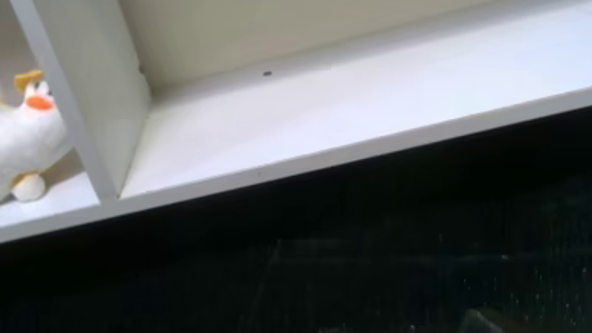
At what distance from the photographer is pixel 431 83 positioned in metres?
0.37

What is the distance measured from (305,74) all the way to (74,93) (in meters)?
0.21

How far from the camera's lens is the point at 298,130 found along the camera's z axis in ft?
1.12

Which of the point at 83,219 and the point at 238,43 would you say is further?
the point at 238,43

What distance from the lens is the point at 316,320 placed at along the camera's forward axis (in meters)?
0.32

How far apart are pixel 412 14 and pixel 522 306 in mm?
296

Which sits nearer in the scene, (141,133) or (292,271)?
(292,271)

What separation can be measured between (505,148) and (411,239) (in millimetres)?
135

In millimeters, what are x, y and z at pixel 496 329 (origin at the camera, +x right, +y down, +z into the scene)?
(35, 29, 94)

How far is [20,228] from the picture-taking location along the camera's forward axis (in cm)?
30.9

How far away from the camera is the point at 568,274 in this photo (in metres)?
0.31

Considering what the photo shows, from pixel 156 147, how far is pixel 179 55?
137mm

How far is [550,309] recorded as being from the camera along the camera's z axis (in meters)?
0.30

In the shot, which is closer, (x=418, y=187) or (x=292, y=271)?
(x=292, y=271)

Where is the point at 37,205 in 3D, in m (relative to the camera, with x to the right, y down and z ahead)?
(-0.176, 0.027, 0.321)

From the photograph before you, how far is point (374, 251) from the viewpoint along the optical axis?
360 mm

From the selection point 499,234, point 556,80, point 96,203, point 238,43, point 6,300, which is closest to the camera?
point 96,203

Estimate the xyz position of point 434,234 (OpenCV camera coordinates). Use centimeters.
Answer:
(9.4, 4.7, 36.3)

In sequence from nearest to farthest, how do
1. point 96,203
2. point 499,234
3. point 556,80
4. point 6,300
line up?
point 96,203 → point 556,80 → point 499,234 → point 6,300

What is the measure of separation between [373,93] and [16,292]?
0.33 metres

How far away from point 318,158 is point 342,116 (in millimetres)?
49

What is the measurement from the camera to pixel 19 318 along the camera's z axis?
0.36 metres

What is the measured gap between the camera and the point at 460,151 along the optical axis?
0.44 meters
